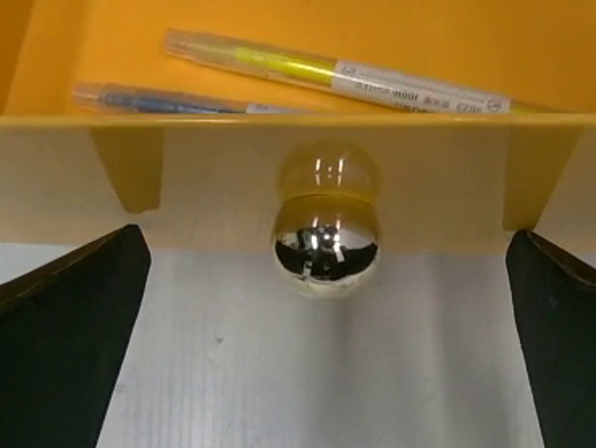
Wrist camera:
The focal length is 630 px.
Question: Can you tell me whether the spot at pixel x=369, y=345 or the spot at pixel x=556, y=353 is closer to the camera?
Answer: The spot at pixel x=556, y=353 is nearer the lens.

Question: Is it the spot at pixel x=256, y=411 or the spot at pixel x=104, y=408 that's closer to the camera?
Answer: I'd say the spot at pixel x=104, y=408.

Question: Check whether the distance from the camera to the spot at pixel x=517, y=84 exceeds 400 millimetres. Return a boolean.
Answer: false

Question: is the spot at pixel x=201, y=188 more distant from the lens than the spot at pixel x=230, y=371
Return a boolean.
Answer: false

